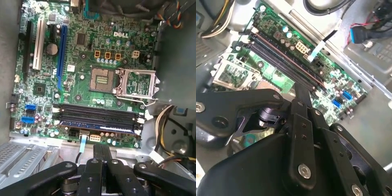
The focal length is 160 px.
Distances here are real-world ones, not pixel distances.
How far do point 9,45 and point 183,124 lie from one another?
34.6 centimetres

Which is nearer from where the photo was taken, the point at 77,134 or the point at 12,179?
the point at 12,179

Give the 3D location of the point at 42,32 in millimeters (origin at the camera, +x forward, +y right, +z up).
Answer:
(272, -96, 112)

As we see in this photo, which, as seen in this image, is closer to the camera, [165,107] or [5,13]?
[5,13]

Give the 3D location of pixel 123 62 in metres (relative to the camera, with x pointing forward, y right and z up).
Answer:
(0.294, 0.045, 0.063)

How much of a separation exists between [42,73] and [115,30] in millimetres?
154

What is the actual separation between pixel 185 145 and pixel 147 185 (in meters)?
0.26

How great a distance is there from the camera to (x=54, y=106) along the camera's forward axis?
275 millimetres

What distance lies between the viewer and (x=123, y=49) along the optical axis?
293mm

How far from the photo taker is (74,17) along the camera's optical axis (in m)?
0.29

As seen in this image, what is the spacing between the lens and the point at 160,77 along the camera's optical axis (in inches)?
10.87

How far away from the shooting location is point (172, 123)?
31.6 cm

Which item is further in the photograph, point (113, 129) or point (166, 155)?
point (166, 155)

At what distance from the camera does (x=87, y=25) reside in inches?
11.35

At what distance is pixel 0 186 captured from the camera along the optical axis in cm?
16.8

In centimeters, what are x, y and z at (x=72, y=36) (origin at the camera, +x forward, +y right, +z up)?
(28.8, -4.7, 11.0)

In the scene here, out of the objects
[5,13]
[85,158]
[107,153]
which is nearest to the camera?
[107,153]

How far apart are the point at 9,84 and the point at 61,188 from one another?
0.23 metres

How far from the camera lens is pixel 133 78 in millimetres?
297

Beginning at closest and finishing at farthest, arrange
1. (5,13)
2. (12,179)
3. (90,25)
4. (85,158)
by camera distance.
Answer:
(12,179), (5,13), (90,25), (85,158)

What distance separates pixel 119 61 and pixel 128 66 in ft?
0.06

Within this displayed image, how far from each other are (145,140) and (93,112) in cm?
11.7

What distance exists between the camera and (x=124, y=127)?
0.30 m
